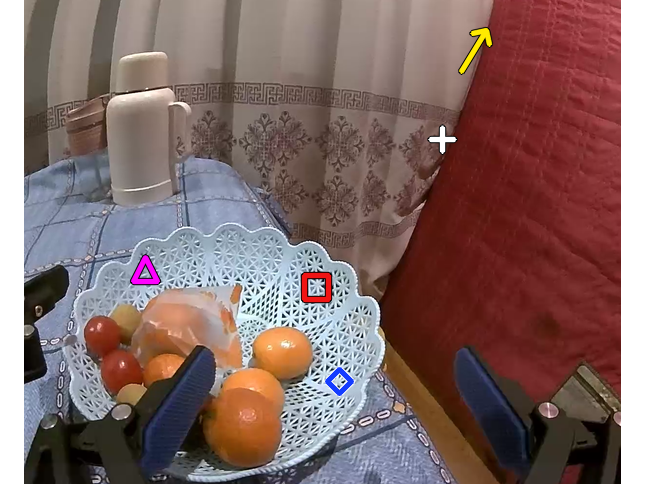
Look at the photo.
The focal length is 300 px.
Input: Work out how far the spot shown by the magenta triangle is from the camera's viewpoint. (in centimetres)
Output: 22.2
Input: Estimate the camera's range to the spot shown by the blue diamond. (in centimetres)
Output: 17.4
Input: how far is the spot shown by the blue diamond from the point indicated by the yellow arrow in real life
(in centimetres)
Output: 121.1
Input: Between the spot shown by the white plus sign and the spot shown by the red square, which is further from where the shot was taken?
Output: spot shown by the white plus sign
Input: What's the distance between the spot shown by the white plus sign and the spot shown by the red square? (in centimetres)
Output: 88.4
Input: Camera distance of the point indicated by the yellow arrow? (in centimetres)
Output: 76.7
